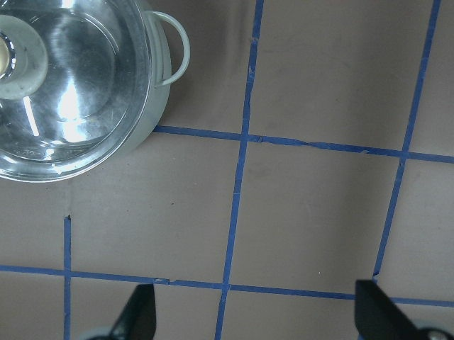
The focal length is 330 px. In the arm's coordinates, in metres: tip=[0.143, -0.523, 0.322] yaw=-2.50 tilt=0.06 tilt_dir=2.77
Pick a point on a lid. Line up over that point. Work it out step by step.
Lid: at (79, 92)
Where the gripper would land: (230, 174)
Offset right in the image ≈ -0.167 m
Offset up in the image ≈ 0.114 m
Image right, in the arm's axes = (cos(yaw), sin(yaw)) = (cos(-2.50), sin(-2.50)) = (-0.801, -0.598)
Image up, in the arm's axes = (-sin(yaw), cos(yaw)) = (0.598, -0.801)
Move = offset right × image right + offset up × image up = -0.167 × (-0.801, -0.598) + 0.114 × (0.598, -0.801) = (0.202, 0.009) m
New position = tip + move = (0.143, -0.523) + (0.202, 0.009) = (0.345, -0.514) m
Length of the move = √(0.202² + 0.009²) = 0.202 m
Lined up already (within 0.02 m)? 0.202 ≥ 0.02, so no
